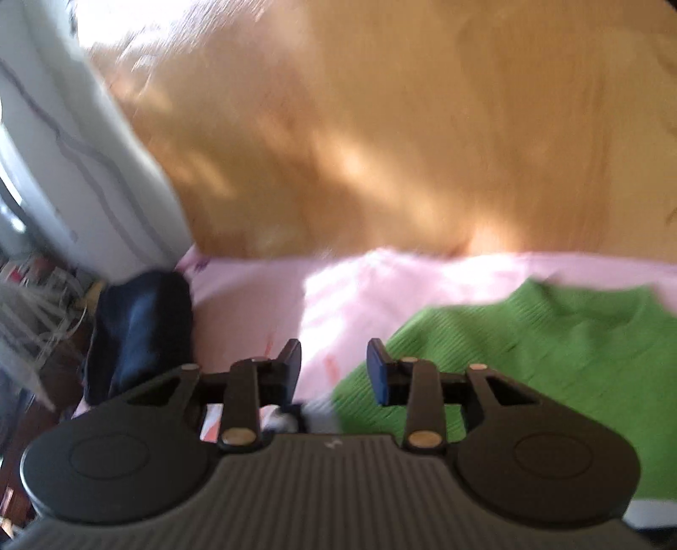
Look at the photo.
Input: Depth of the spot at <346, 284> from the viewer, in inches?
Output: 13.5 in
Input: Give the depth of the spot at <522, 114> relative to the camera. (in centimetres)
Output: 21.1 cm
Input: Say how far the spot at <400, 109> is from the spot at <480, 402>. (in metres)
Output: 0.261 m
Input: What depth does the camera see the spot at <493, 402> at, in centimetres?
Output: 6.5 cm
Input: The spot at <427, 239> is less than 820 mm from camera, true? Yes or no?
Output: yes
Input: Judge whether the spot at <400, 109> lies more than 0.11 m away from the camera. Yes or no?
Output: yes
